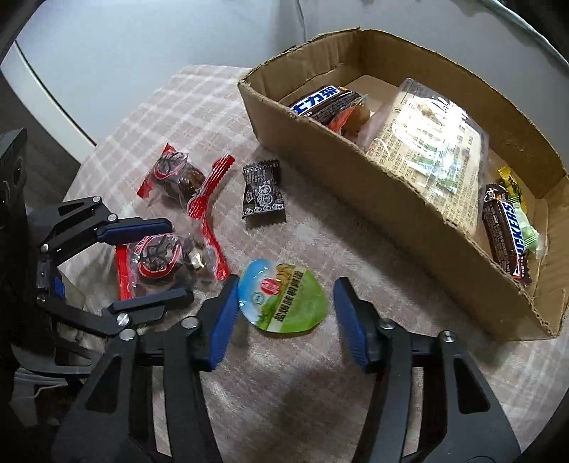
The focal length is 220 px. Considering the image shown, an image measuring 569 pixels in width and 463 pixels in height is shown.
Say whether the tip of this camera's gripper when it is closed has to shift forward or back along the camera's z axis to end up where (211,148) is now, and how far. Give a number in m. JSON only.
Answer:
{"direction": "forward", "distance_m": 0.054}

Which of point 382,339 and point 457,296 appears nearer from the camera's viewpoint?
point 382,339

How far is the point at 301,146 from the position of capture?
11.9cm

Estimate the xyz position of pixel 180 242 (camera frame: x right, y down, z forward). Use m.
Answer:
(-0.068, 0.011, 0.130)

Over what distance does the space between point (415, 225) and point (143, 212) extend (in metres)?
0.203

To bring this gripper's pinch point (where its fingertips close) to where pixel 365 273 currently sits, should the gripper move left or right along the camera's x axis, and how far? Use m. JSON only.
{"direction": "right", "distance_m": 0.047}

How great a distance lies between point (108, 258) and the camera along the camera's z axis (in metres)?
0.152

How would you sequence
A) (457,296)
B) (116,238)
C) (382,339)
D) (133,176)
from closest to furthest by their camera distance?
(382,339) < (457,296) < (116,238) < (133,176)

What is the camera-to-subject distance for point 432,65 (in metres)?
0.129

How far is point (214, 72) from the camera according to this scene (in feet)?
0.829

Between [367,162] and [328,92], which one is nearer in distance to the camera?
[367,162]

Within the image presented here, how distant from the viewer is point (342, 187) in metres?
0.121

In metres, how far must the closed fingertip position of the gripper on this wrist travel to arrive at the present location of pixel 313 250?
0.027

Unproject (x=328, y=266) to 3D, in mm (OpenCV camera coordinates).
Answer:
(26, 25, 129)

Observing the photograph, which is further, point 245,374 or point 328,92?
point 328,92

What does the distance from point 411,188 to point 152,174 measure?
0.562 ft

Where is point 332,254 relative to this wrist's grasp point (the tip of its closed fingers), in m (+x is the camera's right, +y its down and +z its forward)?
(0.028, -0.018, 0.002)

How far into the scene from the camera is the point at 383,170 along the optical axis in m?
0.078

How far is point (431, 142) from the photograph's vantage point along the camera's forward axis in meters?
0.108

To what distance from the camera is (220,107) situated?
0.686 ft

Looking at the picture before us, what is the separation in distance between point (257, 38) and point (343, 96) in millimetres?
475

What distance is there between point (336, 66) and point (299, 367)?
0.249 m

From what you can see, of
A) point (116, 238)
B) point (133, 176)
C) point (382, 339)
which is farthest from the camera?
point (133, 176)

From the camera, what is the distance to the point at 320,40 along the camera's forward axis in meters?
0.138

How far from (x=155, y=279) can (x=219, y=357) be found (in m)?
0.074

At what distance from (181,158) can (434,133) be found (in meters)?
0.177

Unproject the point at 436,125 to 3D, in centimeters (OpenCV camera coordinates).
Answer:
(10.0, -6.6, 11.0)
